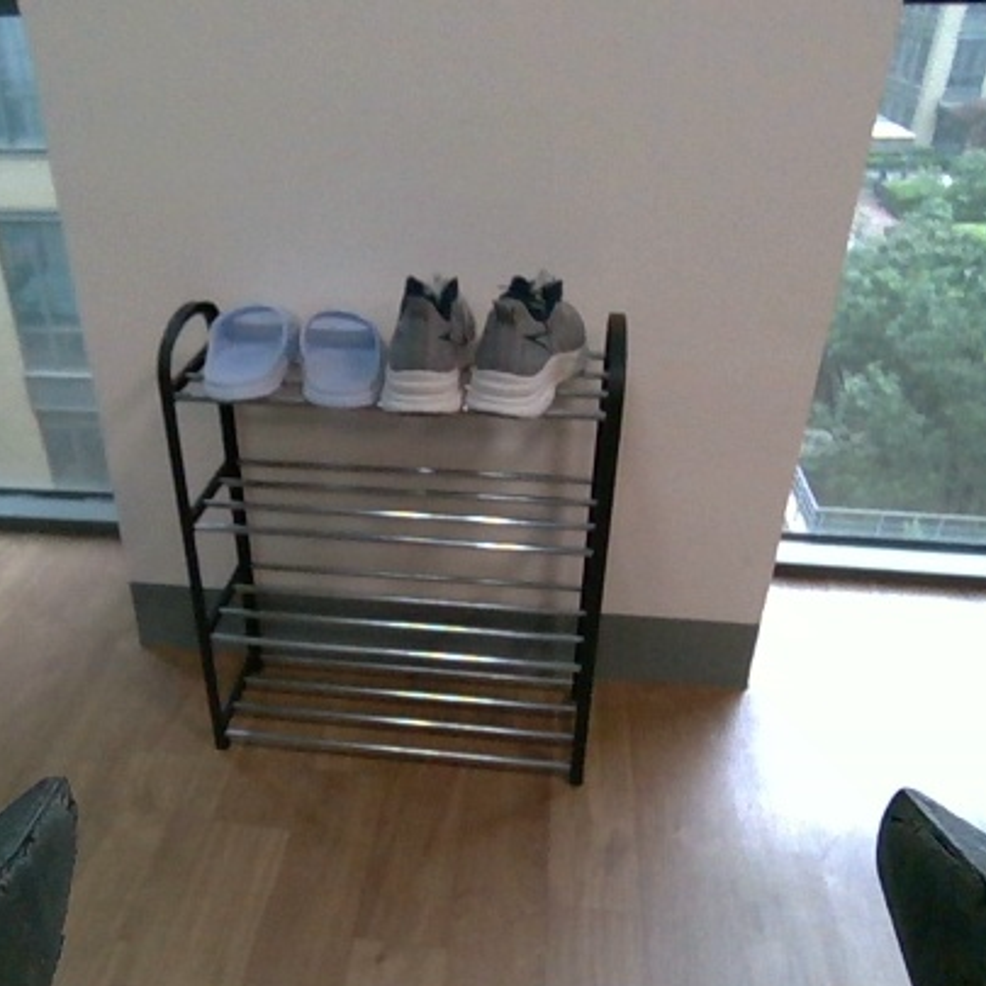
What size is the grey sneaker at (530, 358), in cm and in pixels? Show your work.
Real size ~ 14.3 cm
Endpoints: (517, 414), (550, 279)
Apparent size = sqrt((550 - 517)**2 + (414 - 279)**2) = 139 px
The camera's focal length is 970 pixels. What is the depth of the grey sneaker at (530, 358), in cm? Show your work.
Distance from the camera = focal length * real size / apparent size = 970 * 14.3 / 139 = 99.8 cm
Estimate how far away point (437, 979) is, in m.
0.975
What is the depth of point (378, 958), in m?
0.999
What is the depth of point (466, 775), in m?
1.223
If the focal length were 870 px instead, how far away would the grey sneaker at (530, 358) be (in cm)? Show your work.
Distance from the camera = focal length * real size / apparent size = 870 * 14.3 / 139 = 89.5 cm
